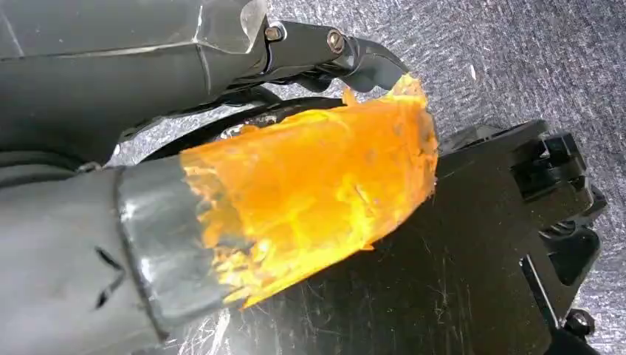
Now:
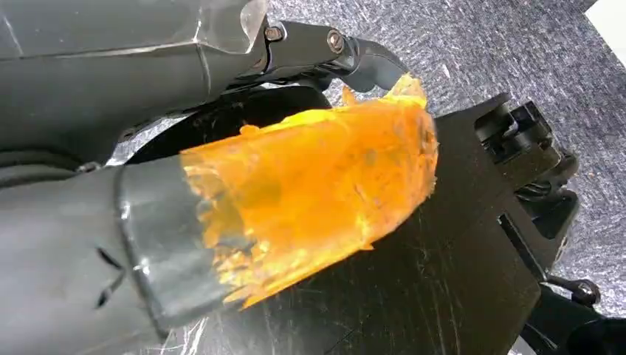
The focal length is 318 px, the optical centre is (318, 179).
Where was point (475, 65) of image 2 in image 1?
[504, 70]
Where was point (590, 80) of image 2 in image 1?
[621, 104]
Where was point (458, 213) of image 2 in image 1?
[482, 254]
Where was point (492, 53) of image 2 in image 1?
[524, 60]
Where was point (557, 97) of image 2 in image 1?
[584, 116]
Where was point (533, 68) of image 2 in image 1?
[564, 82]
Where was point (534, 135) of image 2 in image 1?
[567, 172]
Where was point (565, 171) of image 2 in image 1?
[593, 213]
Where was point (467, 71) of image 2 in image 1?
[495, 75]
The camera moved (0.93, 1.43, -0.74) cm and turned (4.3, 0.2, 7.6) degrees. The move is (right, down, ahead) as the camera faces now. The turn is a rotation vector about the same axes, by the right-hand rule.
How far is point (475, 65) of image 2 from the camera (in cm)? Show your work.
Same point in image 1: (504, 70)
Lens distortion: small
Without the rotation = (504, 70) rotated by (-4.3, -0.2, -7.6) degrees = (484, 73)
Disparity in x = 484 - 475 = 9 px, too small to triangulate
Depth ≈ 45.7 cm
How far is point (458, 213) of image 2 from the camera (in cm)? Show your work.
Same point in image 1: (482, 254)
Lens distortion: small
Without the rotation = (482, 254) rotated by (-4.3, -0.2, -7.6) degrees = (494, 257)
Disparity in y = 257 - 213 = 44 px
Pixels from centre = 257 - 179 = 78 px
Depth = (focal length * move down - pixels from centre * move ahead) / disparity = (318 * 1.43 - 78 * (-0.74)) / 44 = (454.74 - (-57.72)) / 44 = 512.46 / 44 = 11.6 cm
